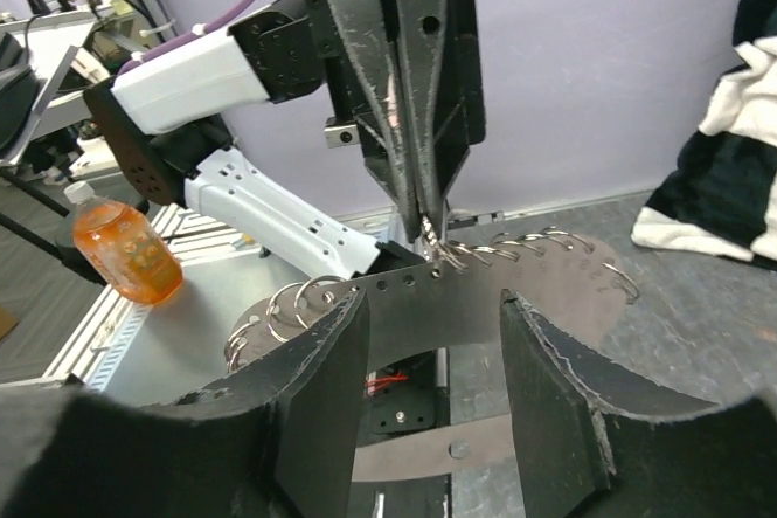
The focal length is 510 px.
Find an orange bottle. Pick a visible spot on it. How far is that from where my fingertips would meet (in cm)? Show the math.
Where the fingertips would meet: pixel (433, 300), depth ≈ 15.0 cm
Orange bottle: pixel (124, 254), depth ≈ 70.8 cm
Forward = object depth - fingertip depth = 70.8 - 15.0 = 55.8 cm
Right of the fingertips ≈ -44.3 cm
Down from the fingertips ≈ -0.2 cm
Total distance = √(forward² + right² + down²) = √(55.8² + (-44.3)² + (-0.2)²) = 71.2 cm
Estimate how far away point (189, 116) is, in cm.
41.9
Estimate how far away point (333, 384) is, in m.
0.094
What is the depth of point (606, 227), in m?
0.687
